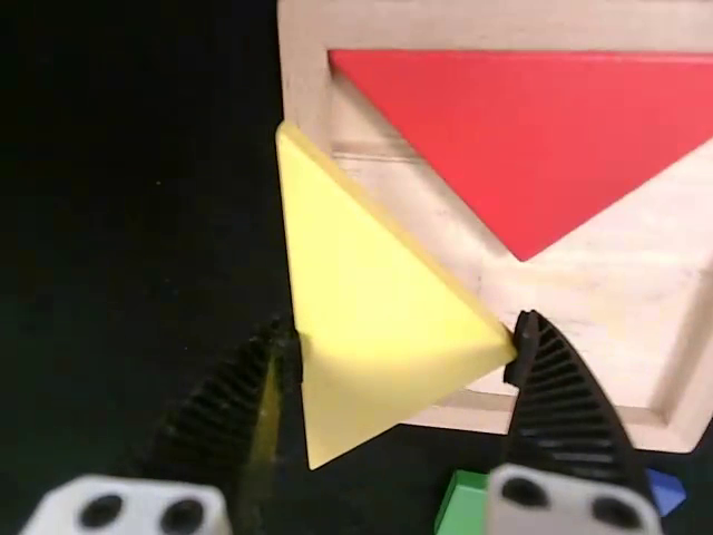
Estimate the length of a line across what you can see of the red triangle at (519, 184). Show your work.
Actual size ≈ 5.3 cm
Edge pixels: (518, 259), (521, 52)
Size in the image = √((521 - 518)² + (259 - 52)²) = 207 px
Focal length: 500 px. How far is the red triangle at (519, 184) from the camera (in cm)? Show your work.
Distance from the camera = focal length · actual size / size in the image = 500 · 5.3 / 207 = 12.8 cm
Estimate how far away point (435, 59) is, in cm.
11.7
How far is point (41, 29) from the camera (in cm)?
12.4
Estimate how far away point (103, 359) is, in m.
0.178
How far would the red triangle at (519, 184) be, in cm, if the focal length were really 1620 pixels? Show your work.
Distance from the camera = focal length · actual size / size in the image = 1620 · 5.3 / 207 = 41.5 cm
